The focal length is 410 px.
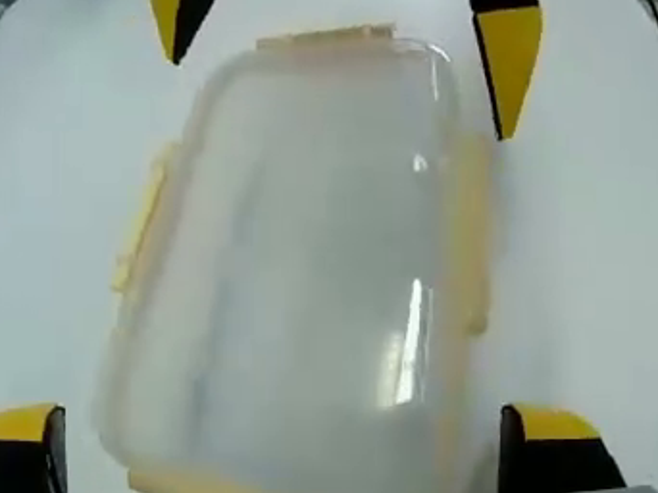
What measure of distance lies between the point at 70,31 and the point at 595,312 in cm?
63.3

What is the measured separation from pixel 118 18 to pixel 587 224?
509mm

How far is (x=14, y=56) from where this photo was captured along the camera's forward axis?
1.501 feet

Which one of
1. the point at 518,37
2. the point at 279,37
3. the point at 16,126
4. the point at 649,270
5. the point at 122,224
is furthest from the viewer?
the point at 16,126

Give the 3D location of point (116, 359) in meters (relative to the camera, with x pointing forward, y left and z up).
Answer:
(0.192, 0.113, -0.062)

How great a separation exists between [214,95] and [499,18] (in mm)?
209

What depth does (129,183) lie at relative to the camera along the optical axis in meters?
0.250

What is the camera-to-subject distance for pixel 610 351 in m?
0.148

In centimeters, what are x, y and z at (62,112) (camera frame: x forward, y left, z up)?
(31.9, 25.8, 12.7)

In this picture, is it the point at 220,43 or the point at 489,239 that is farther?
the point at 220,43

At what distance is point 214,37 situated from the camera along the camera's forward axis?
12.10 inches

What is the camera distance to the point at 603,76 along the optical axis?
0.690ft

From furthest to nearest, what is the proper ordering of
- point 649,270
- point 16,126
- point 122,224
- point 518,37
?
1. point 16,126
2. point 122,224
3. point 649,270
4. point 518,37

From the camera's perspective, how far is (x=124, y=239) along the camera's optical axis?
0.754 feet

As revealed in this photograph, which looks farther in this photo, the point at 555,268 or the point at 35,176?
the point at 35,176

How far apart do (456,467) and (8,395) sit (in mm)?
269

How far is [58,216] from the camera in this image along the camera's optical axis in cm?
25.4

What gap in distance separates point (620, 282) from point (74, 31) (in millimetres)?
624

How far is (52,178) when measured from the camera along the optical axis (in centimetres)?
27.6

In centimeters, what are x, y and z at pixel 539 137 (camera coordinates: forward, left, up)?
(20.1, -11.9, 5.9)

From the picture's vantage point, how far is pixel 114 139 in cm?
27.5

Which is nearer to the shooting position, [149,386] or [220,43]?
[149,386]

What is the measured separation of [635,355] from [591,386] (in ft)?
0.092
